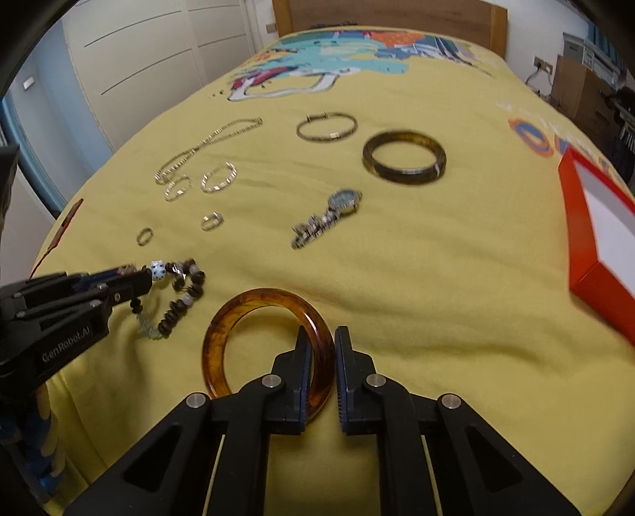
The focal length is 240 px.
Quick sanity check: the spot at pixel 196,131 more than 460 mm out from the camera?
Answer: No
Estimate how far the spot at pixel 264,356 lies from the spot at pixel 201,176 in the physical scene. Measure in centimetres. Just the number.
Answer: 20.8
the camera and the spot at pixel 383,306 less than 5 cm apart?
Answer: No
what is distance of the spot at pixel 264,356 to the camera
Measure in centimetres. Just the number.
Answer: 12.2
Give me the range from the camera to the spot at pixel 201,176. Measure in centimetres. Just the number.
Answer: 22.9
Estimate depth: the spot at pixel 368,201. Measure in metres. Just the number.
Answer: 0.170
